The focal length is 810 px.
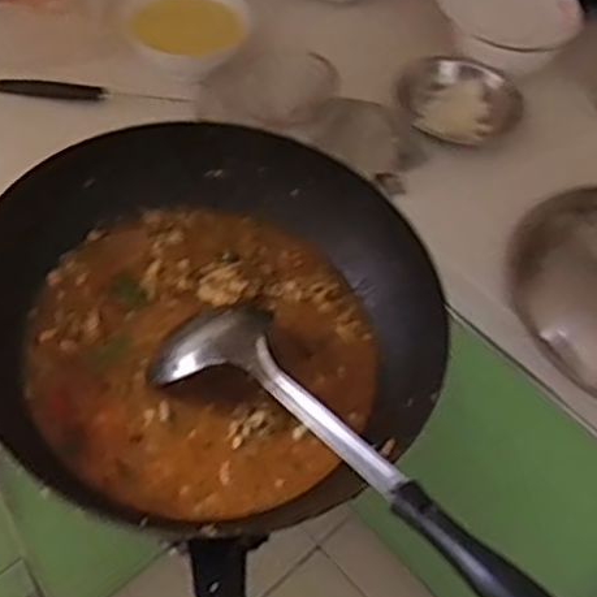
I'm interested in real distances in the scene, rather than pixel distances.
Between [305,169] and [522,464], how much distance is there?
3.185 ft

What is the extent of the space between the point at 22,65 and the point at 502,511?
1064 mm

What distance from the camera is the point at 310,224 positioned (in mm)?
608

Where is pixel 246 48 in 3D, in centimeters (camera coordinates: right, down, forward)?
(-5.8, -28.0, 88.8)

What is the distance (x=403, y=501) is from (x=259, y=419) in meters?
0.127

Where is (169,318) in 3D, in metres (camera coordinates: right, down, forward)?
(-0.089, 0.013, 0.560)

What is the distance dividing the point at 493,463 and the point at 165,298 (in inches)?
39.76

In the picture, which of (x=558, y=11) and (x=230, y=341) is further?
(x=558, y=11)

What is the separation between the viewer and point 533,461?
1.398 metres

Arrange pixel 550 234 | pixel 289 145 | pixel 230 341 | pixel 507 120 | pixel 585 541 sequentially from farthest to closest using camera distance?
1. pixel 585 541
2. pixel 507 120
3. pixel 550 234
4. pixel 289 145
5. pixel 230 341

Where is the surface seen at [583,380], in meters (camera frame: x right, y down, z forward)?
(0.263, 0.075, 0.762)

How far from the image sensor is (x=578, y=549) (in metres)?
1.399

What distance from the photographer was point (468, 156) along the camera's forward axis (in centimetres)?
94.0

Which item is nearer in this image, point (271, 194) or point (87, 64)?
point (271, 194)

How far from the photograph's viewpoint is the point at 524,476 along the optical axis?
4.632ft

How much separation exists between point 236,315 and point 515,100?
56.8 centimetres

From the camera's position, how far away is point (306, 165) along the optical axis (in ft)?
1.965

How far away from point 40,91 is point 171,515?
588 mm

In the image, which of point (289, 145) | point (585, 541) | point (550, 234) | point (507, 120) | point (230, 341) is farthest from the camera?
point (585, 541)

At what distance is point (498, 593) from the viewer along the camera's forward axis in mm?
394

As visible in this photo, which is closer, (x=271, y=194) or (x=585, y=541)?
(x=271, y=194)

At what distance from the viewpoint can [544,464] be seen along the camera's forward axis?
1386 mm

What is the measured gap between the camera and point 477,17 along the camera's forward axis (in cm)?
94.5
